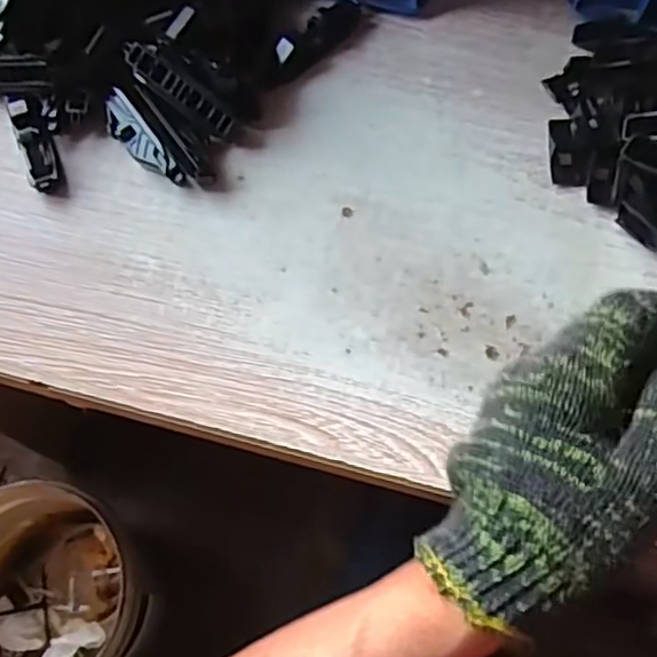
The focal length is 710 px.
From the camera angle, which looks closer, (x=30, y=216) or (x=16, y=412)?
(x=30, y=216)

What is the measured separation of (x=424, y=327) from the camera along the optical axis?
1.243 ft

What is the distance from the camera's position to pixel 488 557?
0.889 ft

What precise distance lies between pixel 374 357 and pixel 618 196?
16.1 cm

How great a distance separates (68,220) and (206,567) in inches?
32.22

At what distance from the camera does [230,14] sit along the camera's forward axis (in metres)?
0.42

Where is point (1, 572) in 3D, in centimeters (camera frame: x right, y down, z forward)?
(-46.0, 34.6, 99.6)

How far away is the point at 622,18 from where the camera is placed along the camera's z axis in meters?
0.43

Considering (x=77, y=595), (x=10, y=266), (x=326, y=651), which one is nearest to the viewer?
(x=326, y=651)

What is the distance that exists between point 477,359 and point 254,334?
0.12 meters

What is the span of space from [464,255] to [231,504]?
82.4 centimetres

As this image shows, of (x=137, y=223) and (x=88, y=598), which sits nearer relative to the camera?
(x=137, y=223)

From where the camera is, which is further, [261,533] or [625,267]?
[261,533]

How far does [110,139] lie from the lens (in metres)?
0.43

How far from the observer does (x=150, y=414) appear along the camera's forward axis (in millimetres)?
371

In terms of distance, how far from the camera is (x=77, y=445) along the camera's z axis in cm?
114.6

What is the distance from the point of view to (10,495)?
0.88 meters

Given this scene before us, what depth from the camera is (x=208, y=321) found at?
15.16 inches

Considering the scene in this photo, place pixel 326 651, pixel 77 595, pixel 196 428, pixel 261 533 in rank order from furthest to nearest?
pixel 261 533 → pixel 77 595 → pixel 196 428 → pixel 326 651

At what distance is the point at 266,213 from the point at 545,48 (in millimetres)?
199

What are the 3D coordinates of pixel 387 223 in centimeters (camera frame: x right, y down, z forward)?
(3.3, -5.8, 40.3)

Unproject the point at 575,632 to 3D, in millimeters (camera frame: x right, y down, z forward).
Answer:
(347, 428, 983)

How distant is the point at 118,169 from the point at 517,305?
0.24 meters
